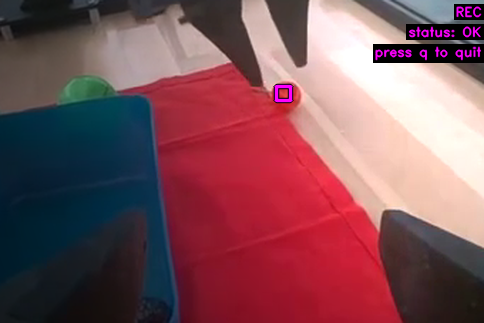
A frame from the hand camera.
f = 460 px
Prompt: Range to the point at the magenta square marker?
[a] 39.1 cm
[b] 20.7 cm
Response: a

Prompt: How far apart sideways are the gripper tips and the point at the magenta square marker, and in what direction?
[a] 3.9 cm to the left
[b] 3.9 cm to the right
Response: b

